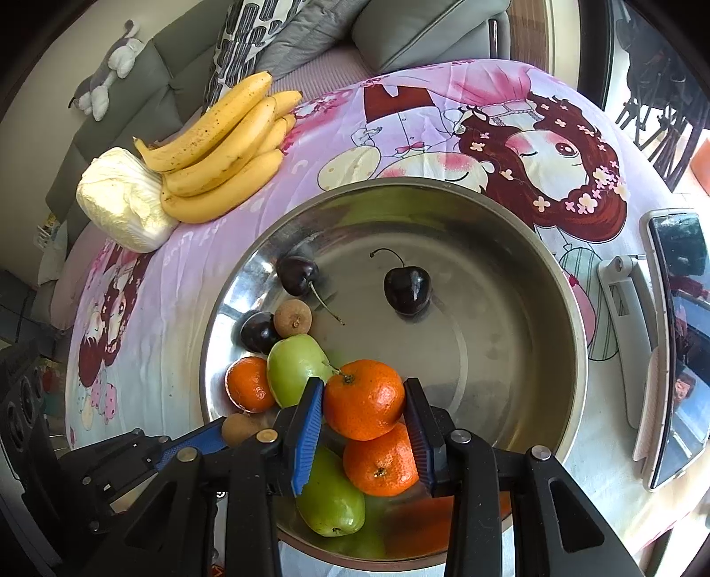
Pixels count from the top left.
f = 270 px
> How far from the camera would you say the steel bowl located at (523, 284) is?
roughly 13.1cm
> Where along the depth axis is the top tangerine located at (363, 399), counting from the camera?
roughly 10.3cm
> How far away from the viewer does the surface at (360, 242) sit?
roughly 18.8cm
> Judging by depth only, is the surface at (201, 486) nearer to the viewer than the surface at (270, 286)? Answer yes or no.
yes
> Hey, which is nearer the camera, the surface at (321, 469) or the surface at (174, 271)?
the surface at (321, 469)
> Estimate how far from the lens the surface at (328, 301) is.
roughly 18.6cm
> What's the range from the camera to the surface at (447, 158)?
roughly 18.6cm
